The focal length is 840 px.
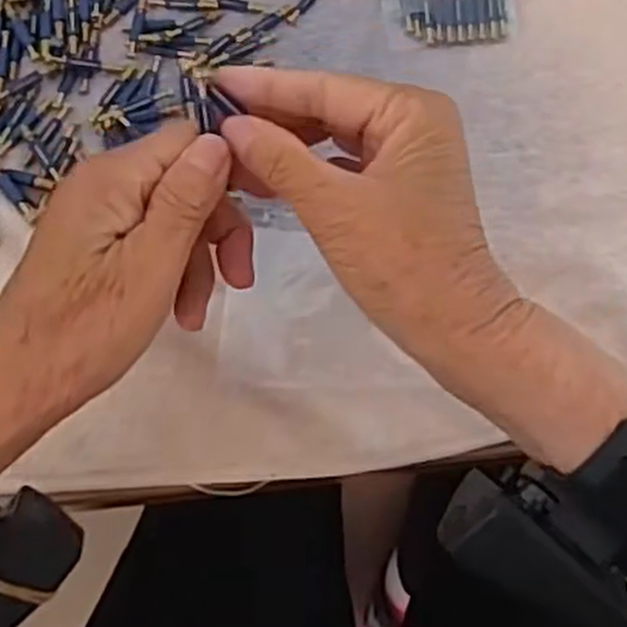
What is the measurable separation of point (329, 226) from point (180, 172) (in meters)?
0.056

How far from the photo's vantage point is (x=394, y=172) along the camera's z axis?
0.915 ft

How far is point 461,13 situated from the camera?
0.454 meters

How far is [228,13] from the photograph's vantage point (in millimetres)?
459

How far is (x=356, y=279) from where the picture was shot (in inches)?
11.29

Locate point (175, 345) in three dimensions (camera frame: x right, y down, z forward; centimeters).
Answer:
(-6.3, 1.2, 40.7)

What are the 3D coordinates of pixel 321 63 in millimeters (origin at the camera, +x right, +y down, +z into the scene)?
(4, -137, 447)

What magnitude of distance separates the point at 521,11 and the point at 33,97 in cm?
27.6

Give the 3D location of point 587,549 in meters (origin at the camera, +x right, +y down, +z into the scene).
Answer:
(0.094, 0.077, 0.306)

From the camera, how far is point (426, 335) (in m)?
0.283

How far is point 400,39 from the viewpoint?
0.453 m

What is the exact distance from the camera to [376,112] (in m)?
0.286

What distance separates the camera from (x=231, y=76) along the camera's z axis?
0.980ft

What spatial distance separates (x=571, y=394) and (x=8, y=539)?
0.635 ft

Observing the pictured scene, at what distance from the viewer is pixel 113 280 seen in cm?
27.5
